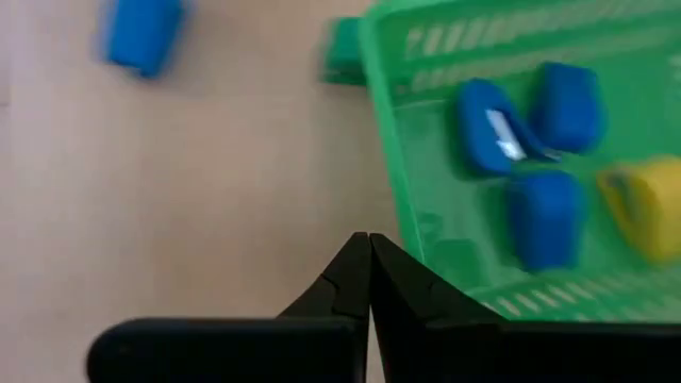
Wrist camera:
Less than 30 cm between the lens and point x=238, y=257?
Yes

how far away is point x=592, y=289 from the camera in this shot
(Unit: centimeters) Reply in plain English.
Around 14.8 cm.

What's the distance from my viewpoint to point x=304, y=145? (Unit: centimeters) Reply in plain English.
Maybe 14.2 cm.

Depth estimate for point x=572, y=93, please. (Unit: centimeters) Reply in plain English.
Somewhere near 13.6 cm.

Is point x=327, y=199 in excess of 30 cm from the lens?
No

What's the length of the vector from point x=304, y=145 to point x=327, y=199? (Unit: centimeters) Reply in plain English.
Approximately 2.4 cm.

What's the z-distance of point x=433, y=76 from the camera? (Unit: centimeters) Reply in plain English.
Somewhere near 14.0 cm.

